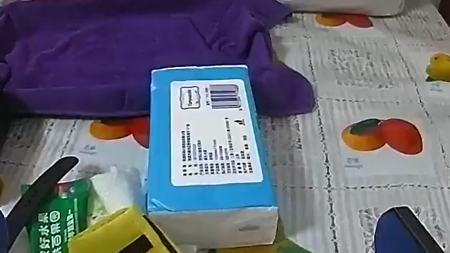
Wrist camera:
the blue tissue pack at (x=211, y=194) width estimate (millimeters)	86
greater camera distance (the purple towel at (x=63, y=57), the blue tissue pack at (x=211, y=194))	purple towel
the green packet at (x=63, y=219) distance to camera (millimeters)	296
